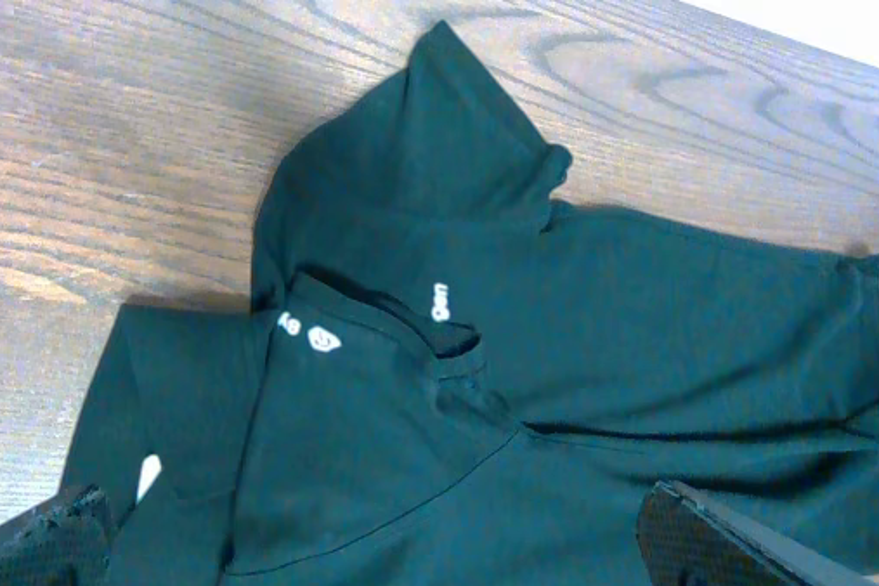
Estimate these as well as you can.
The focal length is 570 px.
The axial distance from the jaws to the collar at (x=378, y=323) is twenty-four centimetres.
